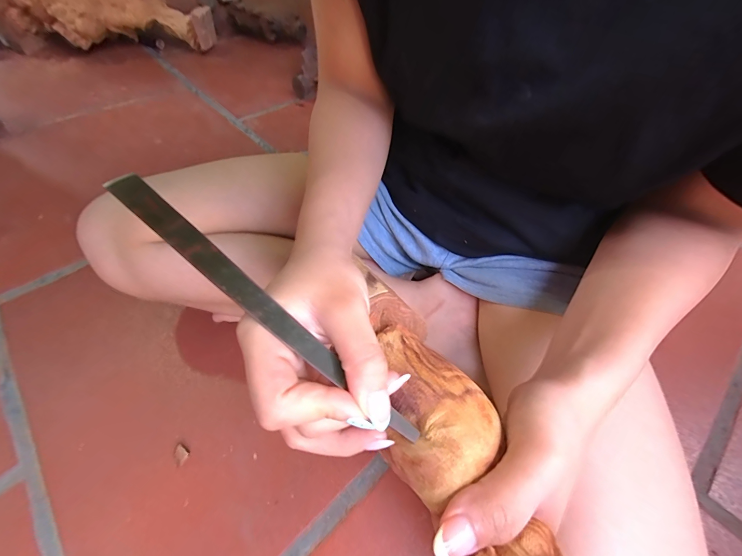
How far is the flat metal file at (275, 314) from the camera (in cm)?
15.8
